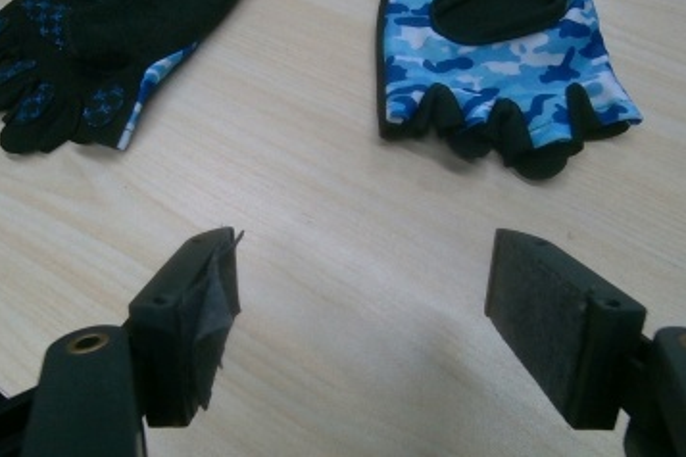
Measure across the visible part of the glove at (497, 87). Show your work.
Real span: about 9.2 cm
Endpoints: (379, 87), (621, 87)
Span in pixels = 621 - 379 = 242 px
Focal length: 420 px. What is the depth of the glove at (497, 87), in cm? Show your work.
Depth = focal length * real span / span in pixels = 420 * 9.2 / 242 = 16.0 cm
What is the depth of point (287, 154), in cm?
15.9
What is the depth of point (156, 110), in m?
0.171
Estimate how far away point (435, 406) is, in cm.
11.9
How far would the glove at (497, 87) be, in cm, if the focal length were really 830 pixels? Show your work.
Depth = focal length * real span / span in pixels = 830 * 9.2 / 242 = 31.6 cm
